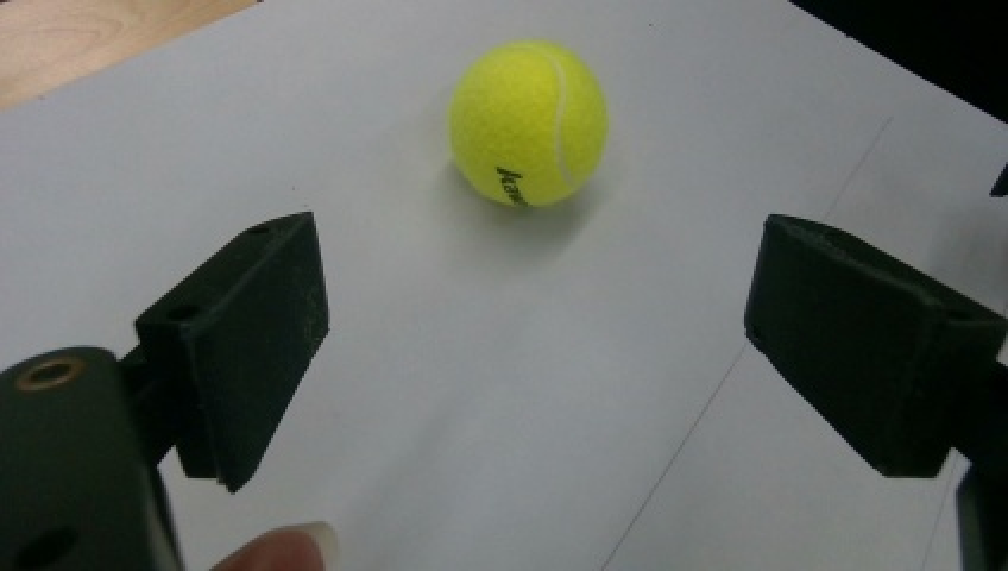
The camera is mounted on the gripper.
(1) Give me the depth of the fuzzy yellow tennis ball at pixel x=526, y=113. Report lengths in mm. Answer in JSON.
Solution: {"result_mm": 186}
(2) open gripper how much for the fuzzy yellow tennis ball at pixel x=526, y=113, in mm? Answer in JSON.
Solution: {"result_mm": 61}
